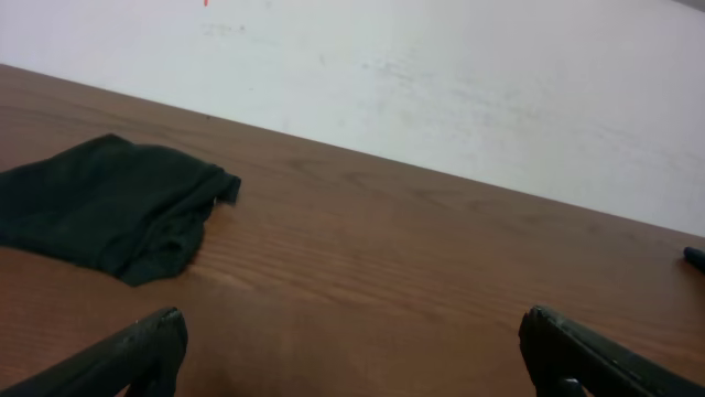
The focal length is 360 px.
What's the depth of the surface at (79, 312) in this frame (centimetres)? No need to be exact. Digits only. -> 25
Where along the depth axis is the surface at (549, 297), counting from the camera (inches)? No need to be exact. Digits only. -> 17
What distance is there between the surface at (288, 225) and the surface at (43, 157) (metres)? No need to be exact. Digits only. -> 0.27
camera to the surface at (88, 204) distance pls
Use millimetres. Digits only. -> 299
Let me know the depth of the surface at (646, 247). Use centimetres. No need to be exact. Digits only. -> 62
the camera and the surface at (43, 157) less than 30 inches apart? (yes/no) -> Yes
